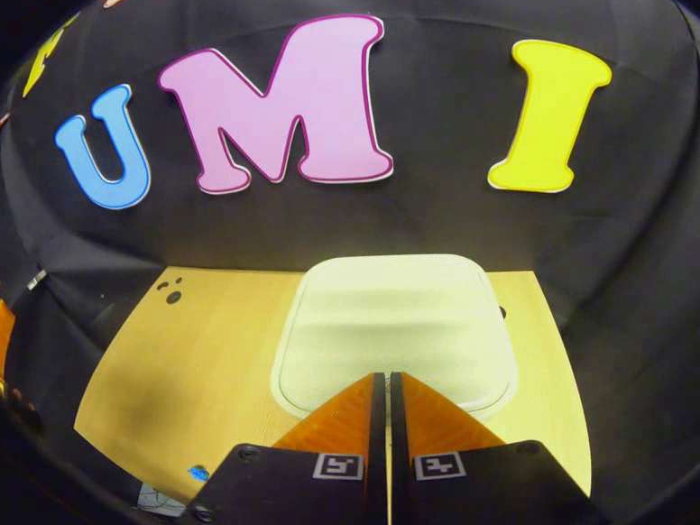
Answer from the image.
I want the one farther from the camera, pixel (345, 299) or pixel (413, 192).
Pixel (413, 192).
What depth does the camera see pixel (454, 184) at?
417 mm.
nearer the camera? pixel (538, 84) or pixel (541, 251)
Pixel (538, 84).
